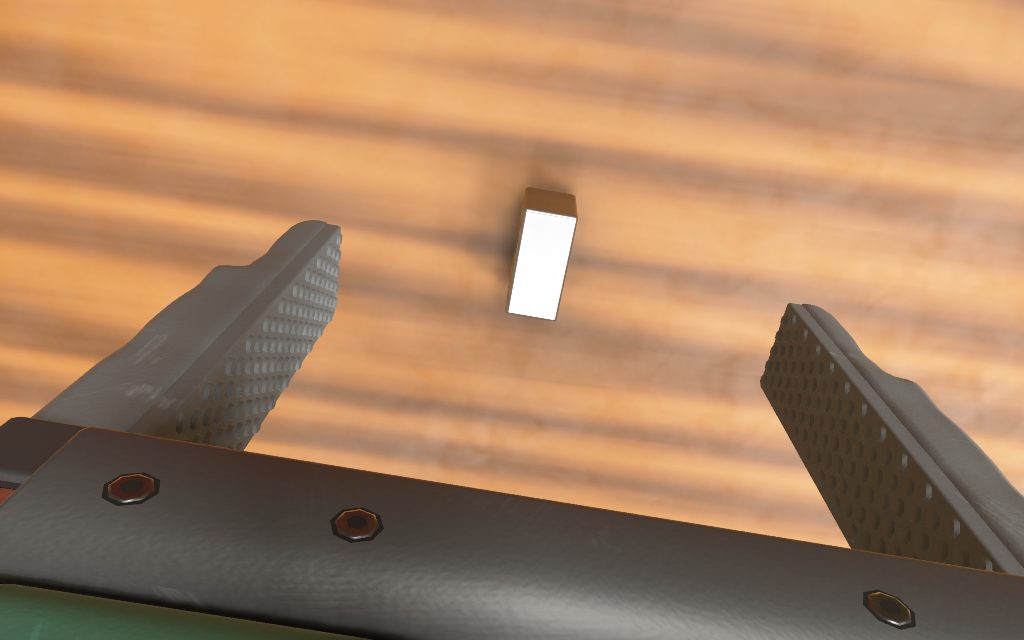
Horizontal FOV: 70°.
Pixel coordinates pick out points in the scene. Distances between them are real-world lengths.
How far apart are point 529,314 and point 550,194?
0.060m

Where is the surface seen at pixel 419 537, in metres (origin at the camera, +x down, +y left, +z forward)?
(0.020, 0.008, 0.068)

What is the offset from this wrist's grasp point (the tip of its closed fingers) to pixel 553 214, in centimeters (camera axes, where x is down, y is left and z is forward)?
(-4.6, -0.8, 15.5)

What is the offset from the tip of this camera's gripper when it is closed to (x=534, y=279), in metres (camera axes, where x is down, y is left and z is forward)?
(-0.016, 0.001, 0.169)

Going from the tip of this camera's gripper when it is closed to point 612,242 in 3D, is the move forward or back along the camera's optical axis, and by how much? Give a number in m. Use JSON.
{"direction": "forward", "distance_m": 0.199}

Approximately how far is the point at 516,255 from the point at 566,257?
0.024m

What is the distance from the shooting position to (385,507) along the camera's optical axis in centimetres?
7.1

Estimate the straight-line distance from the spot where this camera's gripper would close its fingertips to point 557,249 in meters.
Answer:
0.165

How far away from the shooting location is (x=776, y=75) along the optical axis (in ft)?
1.145

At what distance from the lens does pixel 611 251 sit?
1.267 ft

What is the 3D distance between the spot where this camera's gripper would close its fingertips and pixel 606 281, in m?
0.212

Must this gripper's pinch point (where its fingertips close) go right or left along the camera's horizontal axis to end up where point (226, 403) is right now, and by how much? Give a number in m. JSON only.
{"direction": "left", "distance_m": 0.057}

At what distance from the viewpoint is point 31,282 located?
40.6 centimetres

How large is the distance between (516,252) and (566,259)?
24 mm

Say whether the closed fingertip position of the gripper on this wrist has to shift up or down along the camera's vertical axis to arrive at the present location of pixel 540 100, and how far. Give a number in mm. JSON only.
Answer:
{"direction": "up", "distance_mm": 104}

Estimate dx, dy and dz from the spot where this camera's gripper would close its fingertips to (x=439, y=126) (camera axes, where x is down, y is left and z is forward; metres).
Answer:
(-0.093, 0.047, 0.179)

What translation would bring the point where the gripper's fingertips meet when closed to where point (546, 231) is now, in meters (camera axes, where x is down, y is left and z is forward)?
(-0.038, -0.005, 0.158)

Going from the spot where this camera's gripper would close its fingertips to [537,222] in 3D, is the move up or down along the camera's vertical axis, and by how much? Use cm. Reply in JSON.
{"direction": "up", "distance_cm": 4.2}

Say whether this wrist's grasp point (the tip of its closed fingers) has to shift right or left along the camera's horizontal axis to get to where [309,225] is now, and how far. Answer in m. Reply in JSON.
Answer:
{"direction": "left", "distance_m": 0.059}

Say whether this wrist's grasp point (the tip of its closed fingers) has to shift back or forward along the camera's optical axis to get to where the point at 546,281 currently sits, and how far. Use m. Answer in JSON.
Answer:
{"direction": "forward", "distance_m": 0.169}
